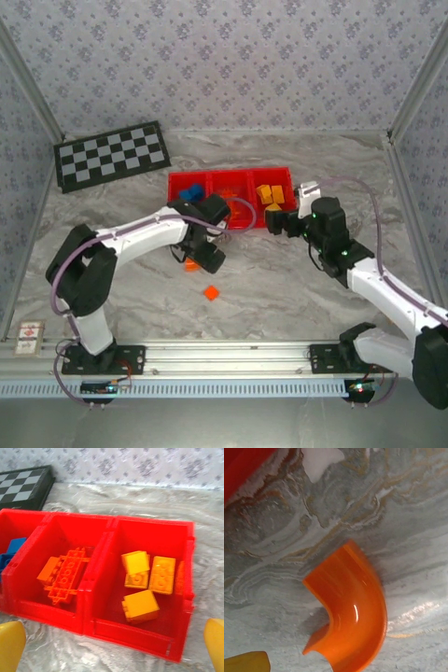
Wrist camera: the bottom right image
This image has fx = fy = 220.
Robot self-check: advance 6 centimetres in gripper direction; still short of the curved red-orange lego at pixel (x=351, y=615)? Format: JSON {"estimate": false}
